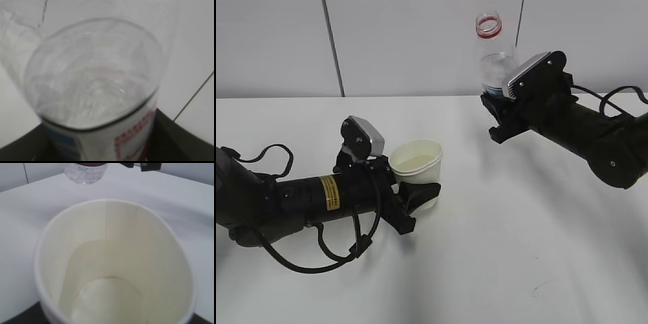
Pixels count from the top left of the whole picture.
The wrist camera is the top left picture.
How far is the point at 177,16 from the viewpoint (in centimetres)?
29.9

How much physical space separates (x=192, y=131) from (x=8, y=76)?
1.261 ft

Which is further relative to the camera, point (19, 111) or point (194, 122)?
point (194, 122)

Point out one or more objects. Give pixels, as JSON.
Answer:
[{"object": "bottle", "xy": [97, 84]}]

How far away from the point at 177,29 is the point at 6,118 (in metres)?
0.320

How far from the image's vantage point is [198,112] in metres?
0.324

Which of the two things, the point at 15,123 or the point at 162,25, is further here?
the point at 162,25

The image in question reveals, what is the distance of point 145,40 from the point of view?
0.314m

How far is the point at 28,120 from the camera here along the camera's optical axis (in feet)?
0.846

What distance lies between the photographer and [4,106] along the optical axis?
0.262m

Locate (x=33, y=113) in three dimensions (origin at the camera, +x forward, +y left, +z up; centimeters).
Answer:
(27.1, 12.2, -6.4)

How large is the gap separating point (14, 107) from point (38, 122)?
4.7 centimetres

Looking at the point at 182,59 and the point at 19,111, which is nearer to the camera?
the point at 19,111

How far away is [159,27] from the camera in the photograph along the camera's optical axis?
1.027 feet

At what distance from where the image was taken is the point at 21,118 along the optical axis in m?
0.256

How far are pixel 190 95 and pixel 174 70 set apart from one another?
0.057m

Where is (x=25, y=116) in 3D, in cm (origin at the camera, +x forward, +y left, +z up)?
(26.1, 13.0, -6.7)

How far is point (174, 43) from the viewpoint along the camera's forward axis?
31.0 centimetres
